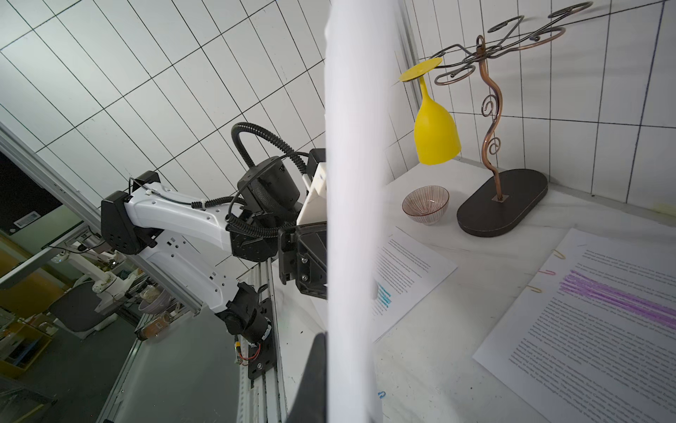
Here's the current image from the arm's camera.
[request] Compared with the point at x=84, y=114, is the point at x=416, y=96 closer to the camera?
[reply] no
[request] Judge whether the point at x=176, y=353 lies more than 1300 millimetres away from the camera.
[reply] no
[request] Depth order question: does the point at x=198, y=392 come after the point at x=417, y=338 going away from the camera?
[reply] yes
[request] Is the point at x=523, y=269 nearer the camera than the point at x=188, y=358, or is it the reverse?
[reply] the point at x=523, y=269
[request] In the actual world, the point at x=176, y=353 is how far from the point at x=417, y=338 in millimetres? Write numbers in words.
[reply] seven hundred two millimetres
[request] Give the 3D distance separating the point at x=188, y=358 and the point at x=416, y=96. Answer in millimetres. Write numbers in words.
[reply] one thousand forty-four millimetres
